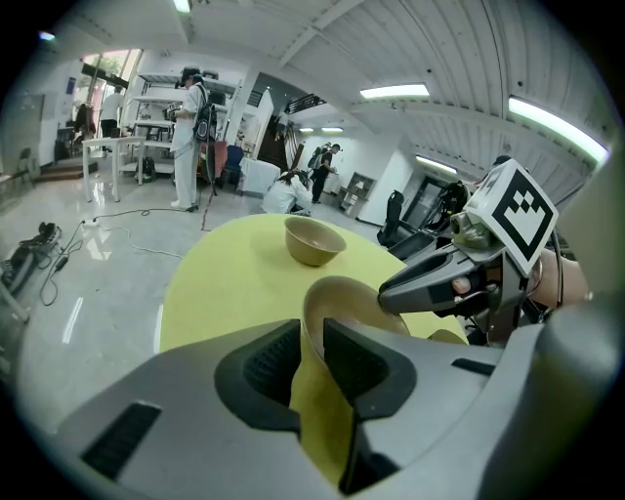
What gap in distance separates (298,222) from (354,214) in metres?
4.590

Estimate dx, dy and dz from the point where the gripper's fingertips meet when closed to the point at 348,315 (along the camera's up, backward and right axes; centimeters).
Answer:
(-2.2, -4.3, 3.3)

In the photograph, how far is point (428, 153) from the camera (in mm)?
3313

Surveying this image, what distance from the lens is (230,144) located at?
2.545 metres

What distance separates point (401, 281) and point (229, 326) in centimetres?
20.0

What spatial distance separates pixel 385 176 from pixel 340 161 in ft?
5.601

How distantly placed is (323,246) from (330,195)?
5109 mm

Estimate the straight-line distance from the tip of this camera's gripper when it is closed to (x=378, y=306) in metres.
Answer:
0.087

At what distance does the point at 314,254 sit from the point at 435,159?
538.7 cm

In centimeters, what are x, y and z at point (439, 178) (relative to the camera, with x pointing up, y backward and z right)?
(258.0, -414.0, 474.2)

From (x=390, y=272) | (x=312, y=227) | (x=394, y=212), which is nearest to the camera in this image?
(x=312, y=227)

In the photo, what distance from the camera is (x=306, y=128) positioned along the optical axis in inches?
203.52

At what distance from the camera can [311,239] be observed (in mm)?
306

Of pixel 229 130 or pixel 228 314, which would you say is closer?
pixel 228 314

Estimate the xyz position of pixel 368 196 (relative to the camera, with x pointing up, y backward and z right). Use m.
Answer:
(1.554, -4.179, 1.738)

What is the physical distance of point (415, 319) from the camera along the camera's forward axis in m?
0.247

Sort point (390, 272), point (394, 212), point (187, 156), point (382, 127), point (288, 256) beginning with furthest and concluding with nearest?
point (382, 127) → point (394, 212) → point (187, 156) → point (390, 272) → point (288, 256)

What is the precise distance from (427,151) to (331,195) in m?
3.435

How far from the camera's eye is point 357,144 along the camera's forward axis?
165.23 inches

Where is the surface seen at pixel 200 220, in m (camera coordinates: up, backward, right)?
(0.326, -1.484, -1.286)

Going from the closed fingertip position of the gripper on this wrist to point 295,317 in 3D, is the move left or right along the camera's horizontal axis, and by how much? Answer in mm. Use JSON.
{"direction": "left", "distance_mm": 27}

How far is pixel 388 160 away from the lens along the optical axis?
11.927ft

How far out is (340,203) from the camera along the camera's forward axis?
478.9 cm

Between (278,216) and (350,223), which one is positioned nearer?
(278,216)

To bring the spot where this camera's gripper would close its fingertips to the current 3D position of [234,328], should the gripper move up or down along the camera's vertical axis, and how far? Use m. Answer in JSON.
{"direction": "down", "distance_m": 0.027}

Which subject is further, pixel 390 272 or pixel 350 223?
pixel 350 223

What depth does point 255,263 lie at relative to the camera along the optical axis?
214 millimetres
